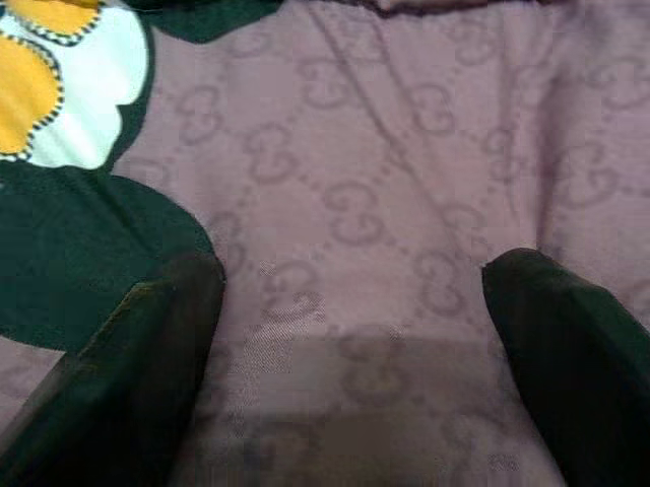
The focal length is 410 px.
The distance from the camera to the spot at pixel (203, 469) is 7 centimeters.
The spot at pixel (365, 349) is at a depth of 9 centimeters.
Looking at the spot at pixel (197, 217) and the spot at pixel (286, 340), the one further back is the spot at pixel (197, 217).
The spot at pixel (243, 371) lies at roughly 9 centimeters from the camera.
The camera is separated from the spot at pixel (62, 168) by 11 centimeters.
